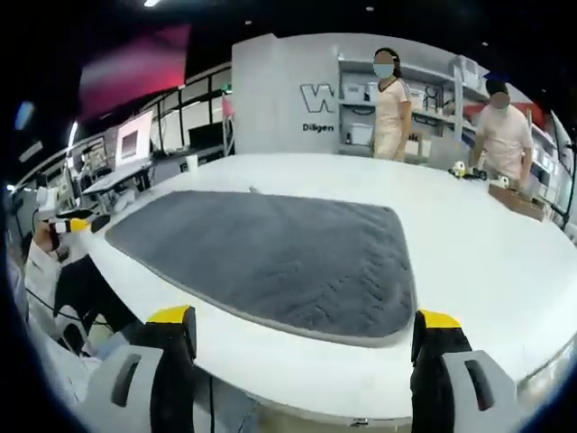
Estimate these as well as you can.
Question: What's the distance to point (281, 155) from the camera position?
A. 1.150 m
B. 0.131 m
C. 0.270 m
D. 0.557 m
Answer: A.

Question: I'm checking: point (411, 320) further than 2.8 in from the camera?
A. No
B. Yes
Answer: B.

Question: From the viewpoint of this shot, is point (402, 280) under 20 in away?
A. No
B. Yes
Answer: B.

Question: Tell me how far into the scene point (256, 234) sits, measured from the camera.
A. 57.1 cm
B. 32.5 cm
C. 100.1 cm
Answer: B.

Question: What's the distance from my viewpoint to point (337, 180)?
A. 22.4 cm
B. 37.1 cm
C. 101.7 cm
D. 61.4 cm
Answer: D.

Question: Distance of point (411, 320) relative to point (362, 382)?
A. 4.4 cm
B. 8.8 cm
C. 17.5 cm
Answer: B.

